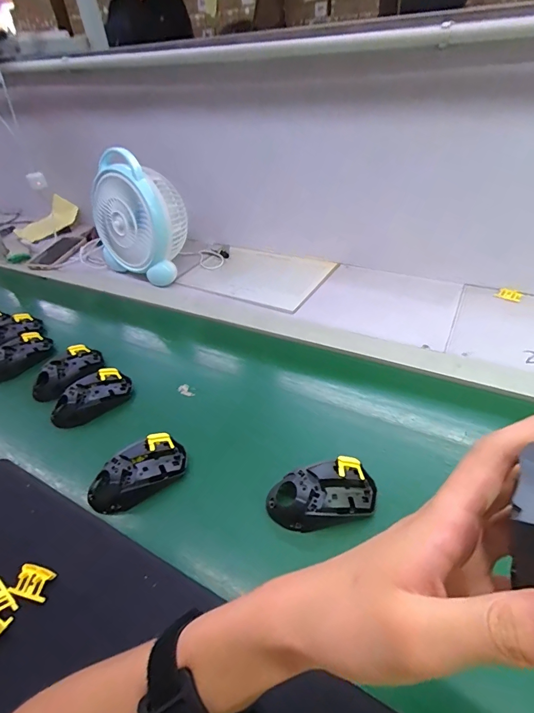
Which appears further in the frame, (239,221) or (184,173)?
(239,221)

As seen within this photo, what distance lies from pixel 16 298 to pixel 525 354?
1076mm

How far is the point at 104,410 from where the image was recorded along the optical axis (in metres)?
0.564

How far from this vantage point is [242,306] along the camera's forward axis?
2.639ft

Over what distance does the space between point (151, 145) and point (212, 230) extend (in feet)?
1.102

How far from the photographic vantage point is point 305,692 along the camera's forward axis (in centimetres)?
28.1

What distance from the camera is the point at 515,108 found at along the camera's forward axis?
70.3 cm

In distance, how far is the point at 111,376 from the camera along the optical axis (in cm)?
59.5

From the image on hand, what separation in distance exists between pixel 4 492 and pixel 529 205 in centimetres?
99.4

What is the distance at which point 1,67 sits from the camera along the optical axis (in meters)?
0.933

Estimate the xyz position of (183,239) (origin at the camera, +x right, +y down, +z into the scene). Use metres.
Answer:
(-0.187, -0.261, 0.855)

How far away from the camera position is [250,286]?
0.853m

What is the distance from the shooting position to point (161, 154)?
44.92 inches

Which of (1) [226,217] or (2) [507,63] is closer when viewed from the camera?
(2) [507,63]

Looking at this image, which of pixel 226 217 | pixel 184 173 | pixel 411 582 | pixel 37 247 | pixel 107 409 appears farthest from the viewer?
pixel 226 217

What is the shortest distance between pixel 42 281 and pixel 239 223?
2.233ft

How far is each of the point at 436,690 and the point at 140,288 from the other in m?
0.817

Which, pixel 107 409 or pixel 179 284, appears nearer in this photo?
pixel 107 409

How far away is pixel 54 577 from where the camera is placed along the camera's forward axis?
1.241ft

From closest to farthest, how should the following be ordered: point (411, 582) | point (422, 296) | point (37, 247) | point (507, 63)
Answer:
point (411, 582)
point (507, 63)
point (422, 296)
point (37, 247)

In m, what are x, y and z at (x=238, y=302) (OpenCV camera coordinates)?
(-0.059, -0.114, 0.810)

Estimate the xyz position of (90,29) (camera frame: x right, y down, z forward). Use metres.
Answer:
(-0.540, -0.998, 1.172)

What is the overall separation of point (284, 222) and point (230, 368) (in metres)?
0.863
